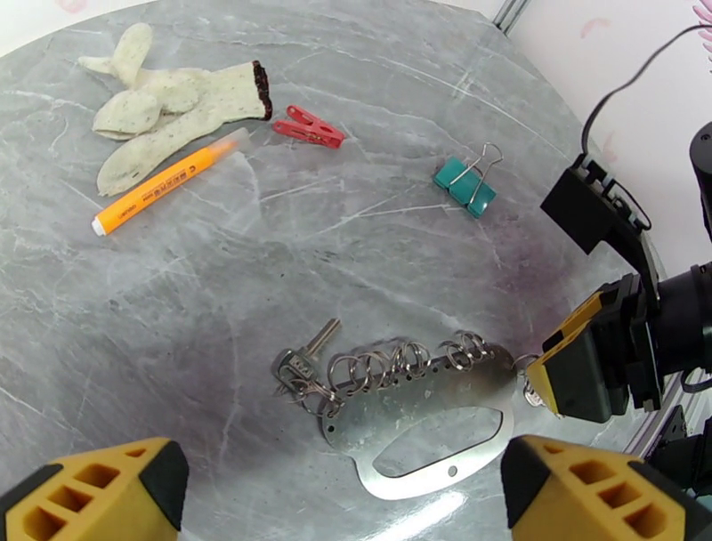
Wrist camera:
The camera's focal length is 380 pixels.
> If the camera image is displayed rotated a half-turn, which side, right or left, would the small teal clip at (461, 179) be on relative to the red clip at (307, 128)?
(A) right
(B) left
B
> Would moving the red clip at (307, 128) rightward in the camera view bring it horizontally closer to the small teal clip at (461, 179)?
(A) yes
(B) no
A
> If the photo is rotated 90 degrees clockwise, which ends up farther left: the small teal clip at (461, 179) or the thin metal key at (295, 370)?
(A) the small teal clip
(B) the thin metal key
B
